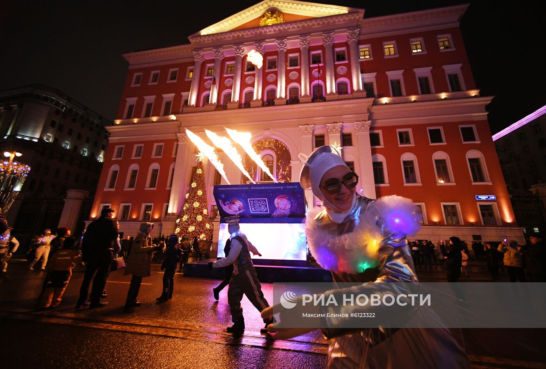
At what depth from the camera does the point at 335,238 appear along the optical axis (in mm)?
1648

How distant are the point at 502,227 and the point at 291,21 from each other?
27124 mm

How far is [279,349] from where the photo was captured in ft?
10.9

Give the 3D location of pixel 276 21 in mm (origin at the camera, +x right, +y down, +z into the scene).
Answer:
(381, -18700, 25406)

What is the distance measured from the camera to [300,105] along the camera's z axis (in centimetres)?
2045

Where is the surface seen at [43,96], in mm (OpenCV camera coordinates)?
(-38694, -14860, 37250)

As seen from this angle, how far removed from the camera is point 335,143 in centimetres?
1864

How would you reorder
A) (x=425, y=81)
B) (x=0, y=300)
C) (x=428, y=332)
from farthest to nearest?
(x=425, y=81) → (x=0, y=300) → (x=428, y=332)

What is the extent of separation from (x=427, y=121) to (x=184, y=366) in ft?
79.5

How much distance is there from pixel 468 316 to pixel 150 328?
672 cm

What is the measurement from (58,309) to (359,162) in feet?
62.9

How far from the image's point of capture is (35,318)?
4.18m

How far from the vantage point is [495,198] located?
1712 cm

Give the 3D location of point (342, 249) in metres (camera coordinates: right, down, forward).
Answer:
(0.50, 0.47, 1.58)

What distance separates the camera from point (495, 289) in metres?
7.73

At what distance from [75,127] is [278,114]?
4369cm

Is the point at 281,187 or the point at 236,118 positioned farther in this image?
the point at 236,118

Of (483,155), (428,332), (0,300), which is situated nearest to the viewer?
(428,332)

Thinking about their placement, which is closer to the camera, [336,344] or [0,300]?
[336,344]

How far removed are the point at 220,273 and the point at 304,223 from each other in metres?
8.34

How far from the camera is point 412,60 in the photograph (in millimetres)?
22344

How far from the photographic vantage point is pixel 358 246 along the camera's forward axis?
150 centimetres
